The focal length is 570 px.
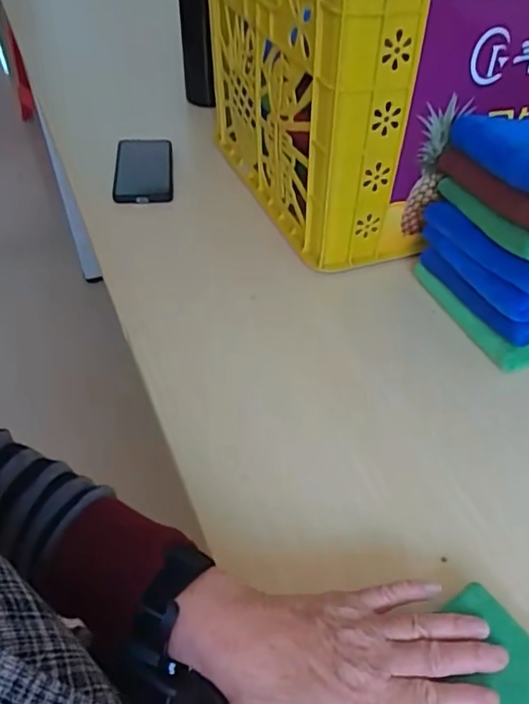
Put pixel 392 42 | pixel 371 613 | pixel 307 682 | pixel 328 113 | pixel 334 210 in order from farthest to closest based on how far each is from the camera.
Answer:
pixel 334 210 > pixel 328 113 > pixel 392 42 > pixel 371 613 > pixel 307 682

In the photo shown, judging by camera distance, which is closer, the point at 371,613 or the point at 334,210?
the point at 371,613

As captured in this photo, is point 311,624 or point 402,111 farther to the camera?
point 402,111

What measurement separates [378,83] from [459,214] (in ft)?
0.493

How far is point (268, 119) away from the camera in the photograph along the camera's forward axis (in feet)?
2.314

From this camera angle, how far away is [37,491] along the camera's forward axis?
347 mm

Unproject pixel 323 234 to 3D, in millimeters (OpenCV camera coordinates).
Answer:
(71, -136, 664)

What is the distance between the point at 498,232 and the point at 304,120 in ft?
0.800

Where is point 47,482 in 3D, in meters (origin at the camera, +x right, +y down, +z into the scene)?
(-0.130, 0.080, 0.352)

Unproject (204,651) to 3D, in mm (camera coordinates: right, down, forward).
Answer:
(-32, 164, 304)

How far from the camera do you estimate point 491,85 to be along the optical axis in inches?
23.47

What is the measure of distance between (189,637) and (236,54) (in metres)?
0.727

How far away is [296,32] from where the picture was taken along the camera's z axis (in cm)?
57.6

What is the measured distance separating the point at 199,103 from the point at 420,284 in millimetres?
638

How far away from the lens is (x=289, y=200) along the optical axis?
71.3 cm

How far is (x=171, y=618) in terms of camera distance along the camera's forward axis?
0.310 meters

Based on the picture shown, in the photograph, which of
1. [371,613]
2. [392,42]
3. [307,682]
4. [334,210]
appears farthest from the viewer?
[334,210]

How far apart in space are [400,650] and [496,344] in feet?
1.101

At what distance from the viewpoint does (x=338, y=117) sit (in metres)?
0.572

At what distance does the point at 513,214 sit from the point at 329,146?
20.4cm

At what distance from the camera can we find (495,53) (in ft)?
1.870

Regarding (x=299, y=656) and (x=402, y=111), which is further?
(x=402, y=111)

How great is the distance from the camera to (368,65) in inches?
21.01
